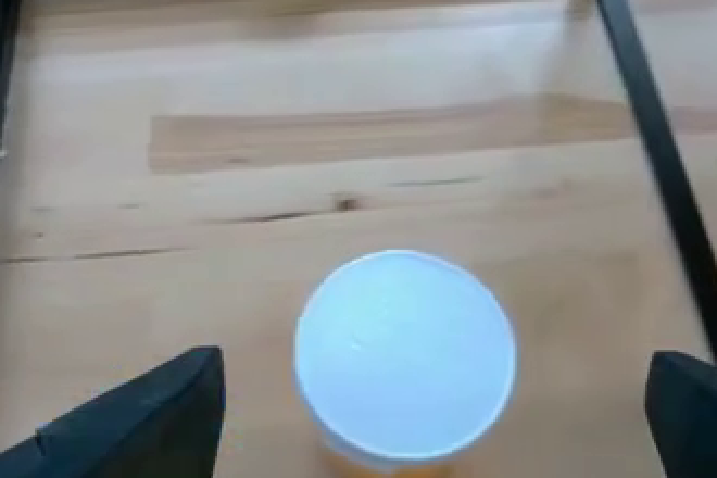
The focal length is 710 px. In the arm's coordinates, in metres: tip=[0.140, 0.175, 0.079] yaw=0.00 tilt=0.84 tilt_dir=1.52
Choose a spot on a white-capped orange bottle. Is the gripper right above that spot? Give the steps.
White-capped orange bottle: at (403, 361)
Where the gripper would land: (430, 443)
Error right in the image ≈ -0.006 m
Error up in the image ≈ 0.017 m
Image right, in the arm's axes = (cos(yaw), sin(yaw)) = (cos(0.00), sin(0.00)) = (1.000, 0.000)
Image up, in the arm's axes = (-sin(yaw), cos(yaw)) = (0.000, 1.000)
Move = error right × image right + error up × image up = -0.006 × (1.000, 0.000) + 0.017 × (0.000, 1.000) = (-0.006, 0.017) m
New position = tip + move = (0.140, 0.175) + (-0.006, 0.017) = (0.134, 0.192) m
Length of the move = √((-0.006)² + 0.017²) = 0.018 m
Lined up (within 0.02 m)? 0.018 < 0.02, so yes
